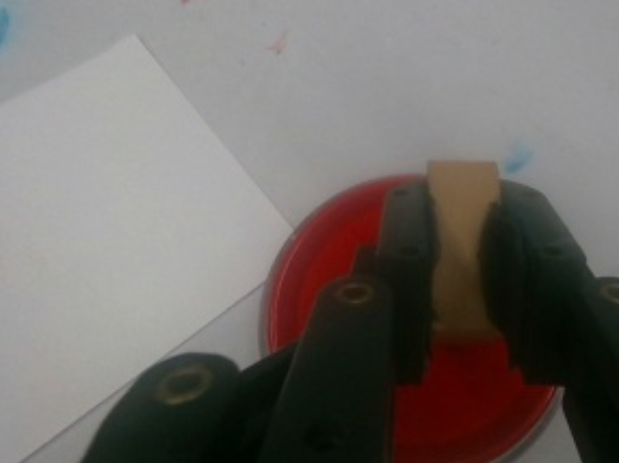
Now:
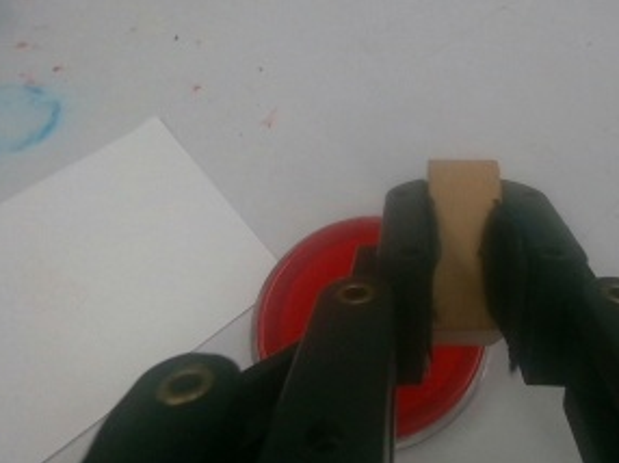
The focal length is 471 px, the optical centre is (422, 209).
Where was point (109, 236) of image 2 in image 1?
[75, 189]
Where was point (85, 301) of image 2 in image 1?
[45, 273]
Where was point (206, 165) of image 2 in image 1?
[199, 100]
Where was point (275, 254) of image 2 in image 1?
[289, 219]
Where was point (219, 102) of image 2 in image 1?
[215, 20]
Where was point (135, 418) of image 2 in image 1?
on the gripper
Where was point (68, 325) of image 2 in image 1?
[22, 303]
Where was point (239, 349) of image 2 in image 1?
[245, 336]
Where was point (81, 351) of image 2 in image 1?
[39, 338]
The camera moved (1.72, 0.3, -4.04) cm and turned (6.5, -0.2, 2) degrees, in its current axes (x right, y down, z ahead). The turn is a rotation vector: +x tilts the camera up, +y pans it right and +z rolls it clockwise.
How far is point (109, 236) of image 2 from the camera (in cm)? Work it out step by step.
Same point in image 1: (75, 189)
Lens distortion: small
Without the rotation = (75, 189) rotated by (-6.5, 0.2, -2) degrees = (77, 255)
Parallax in x = 77 - 109 = -32 px
Pixels from centre = 77 - 422 = -345 px
Depth = (focal length * move right - pixels from centre * move ahead) / parallax = (471 * 1.72 - (-345) * (-4.04)) / (-32) = (810.12 - 1393.8) / (-32) = -583.68 / (-32) = 18.2 cm
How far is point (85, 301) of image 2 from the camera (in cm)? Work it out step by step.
Same point in image 1: (45, 273)
Lens distortion: small
Without the rotation = (45, 273) rotated by (-6.5, 0.2, -2) degrees = (42, 342)
Parallax in x = 42 - 85 = -43 px
Pixels from centre = 42 - 422 = -380 px
Depth = (focal length * move right - pixels from centre * move ahead) / parallax = (471 * 1.72 - (-380) * (-4.04)) / (-43) = (810.12 - 1535.2) / (-43) = -725.08 / (-43) = 16.9 cm
